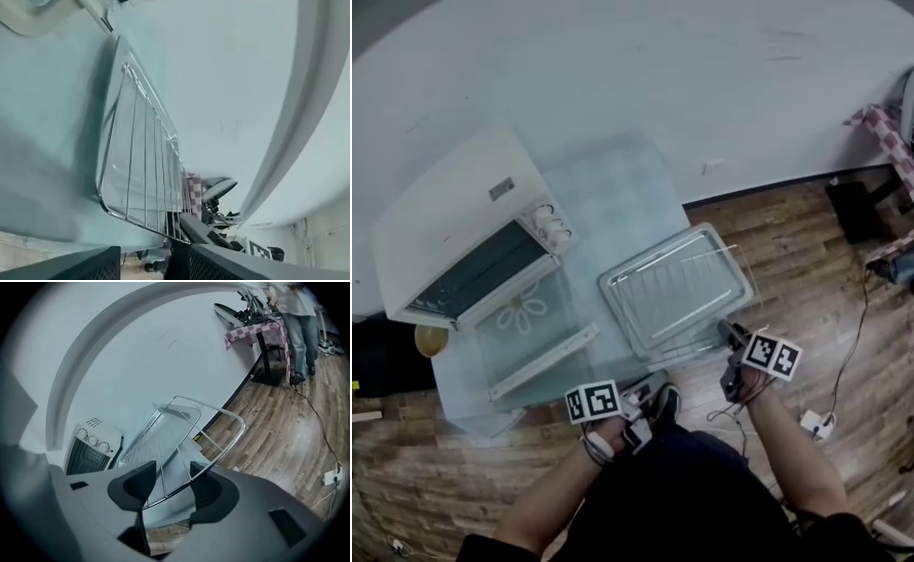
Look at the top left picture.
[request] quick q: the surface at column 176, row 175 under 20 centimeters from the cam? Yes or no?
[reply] no
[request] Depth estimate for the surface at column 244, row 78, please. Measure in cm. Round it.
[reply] The camera is 71 centimeters from the surface at column 244, row 78.
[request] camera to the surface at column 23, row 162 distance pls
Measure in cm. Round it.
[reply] It's roughly 7 centimeters from the lens.
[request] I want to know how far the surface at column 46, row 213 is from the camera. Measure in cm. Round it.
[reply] 8 centimeters, roughly.
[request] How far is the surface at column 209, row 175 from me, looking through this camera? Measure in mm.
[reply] Roughly 1454 millimeters from the viewpoint.
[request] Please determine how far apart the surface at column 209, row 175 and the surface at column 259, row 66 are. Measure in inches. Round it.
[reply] It's about 41 inches.
